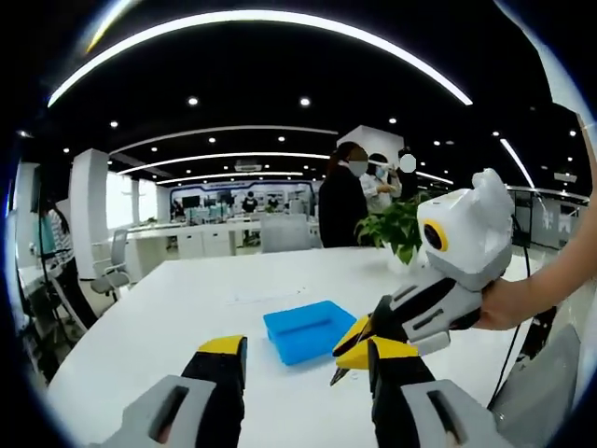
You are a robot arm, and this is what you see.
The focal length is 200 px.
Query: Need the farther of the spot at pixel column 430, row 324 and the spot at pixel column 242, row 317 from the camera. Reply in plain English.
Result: That would be the spot at pixel column 242, row 317.
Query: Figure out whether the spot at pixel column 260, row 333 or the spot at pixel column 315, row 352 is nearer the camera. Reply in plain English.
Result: Closer: the spot at pixel column 315, row 352
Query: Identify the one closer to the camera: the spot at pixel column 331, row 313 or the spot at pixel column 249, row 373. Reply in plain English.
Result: The spot at pixel column 249, row 373, I think.
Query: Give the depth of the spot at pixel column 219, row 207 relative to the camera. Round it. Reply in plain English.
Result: Somewhere near 4.87 m.
